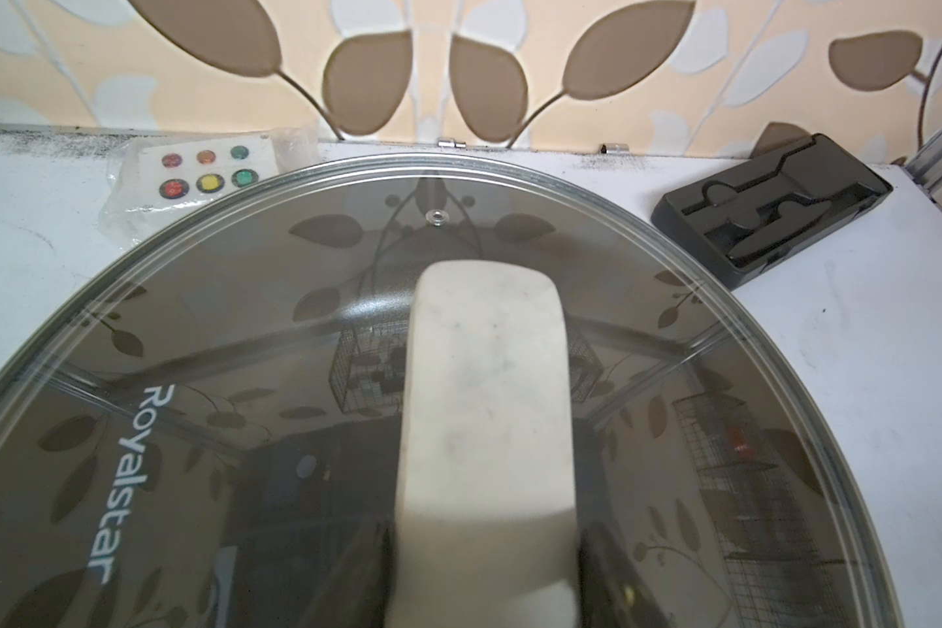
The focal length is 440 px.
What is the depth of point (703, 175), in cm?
43.7
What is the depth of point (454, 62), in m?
0.371
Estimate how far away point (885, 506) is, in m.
0.271
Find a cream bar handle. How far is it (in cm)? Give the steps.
Location: (486, 381)
Endpoints: (397, 472), (574, 482)
Span in pixels = √((574 - 397)² + (482 - 472)²) = 177 px
Real span ≈ 3.8 cm
Depth = focal length × real span / span in pixels = 440 × 3.8 / 177 = 9.4 cm
